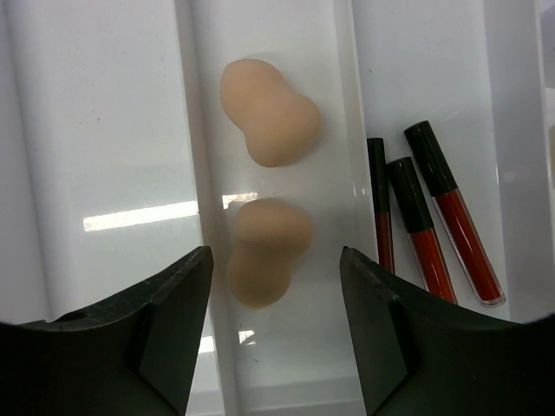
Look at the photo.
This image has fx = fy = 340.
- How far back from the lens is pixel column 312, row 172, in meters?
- 0.183 m
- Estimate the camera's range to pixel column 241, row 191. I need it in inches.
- 7.3 in
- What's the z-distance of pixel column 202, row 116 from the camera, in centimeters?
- 18.2 cm
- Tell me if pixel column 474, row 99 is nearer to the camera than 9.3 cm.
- no
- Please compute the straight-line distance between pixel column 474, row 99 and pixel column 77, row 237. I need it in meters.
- 0.229 m
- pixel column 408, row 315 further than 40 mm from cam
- yes
